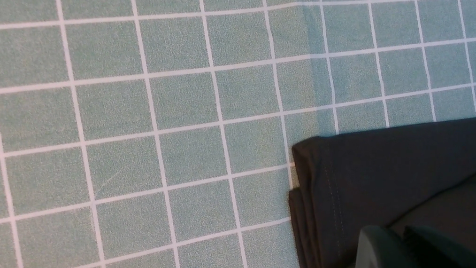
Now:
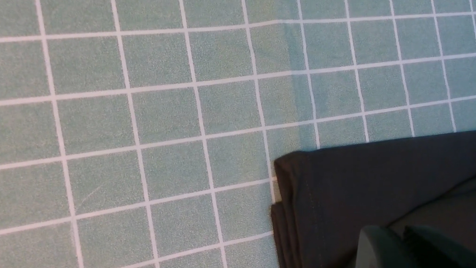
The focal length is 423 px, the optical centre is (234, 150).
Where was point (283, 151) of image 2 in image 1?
[301, 136]
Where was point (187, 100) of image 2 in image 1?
[204, 85]
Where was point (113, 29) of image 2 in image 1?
[131, 13]
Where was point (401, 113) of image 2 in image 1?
[422, 97]
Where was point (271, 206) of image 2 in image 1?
[289, 192]
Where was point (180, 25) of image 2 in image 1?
[198, 9]
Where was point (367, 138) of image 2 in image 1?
[387, 123]
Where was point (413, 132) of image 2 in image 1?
[434, 117]
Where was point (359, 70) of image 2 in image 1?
[380, 53]
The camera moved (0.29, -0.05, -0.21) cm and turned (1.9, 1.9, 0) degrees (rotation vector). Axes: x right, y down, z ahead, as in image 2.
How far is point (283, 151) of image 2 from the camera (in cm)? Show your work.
Same point in image 1: (301, 136)
Lens distortion: small
Without the rotation = (301, 136) rotated by (-1.9, -1.9, 0) degrees = (287, 150)
Disparity in x = 287 - 283 = 4 px, too small to triangulate
Estimated depth ≈ 32.6 cm
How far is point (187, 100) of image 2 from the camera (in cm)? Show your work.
Same point in image 1: (204, 85)
Lens distortion: small
Without the rotation = (204, 85) rotated by (-1.9, -1.9, 0) degrees = (190, 99)
Disparity in x = 190 - 187 = 3 px, too small to triangulate
Estimated depth ≈ 30.3 cm
